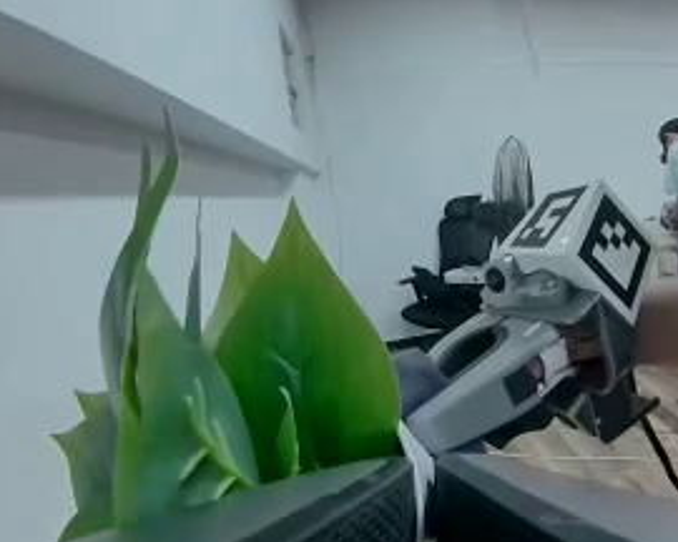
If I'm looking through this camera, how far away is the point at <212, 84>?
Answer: Close to 87 cm.
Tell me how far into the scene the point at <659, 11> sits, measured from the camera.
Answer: Estimated at 202 cm.
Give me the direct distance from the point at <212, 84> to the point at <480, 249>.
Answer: My estimate is 196 cm.
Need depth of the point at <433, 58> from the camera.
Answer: About 244 cm from the camera.
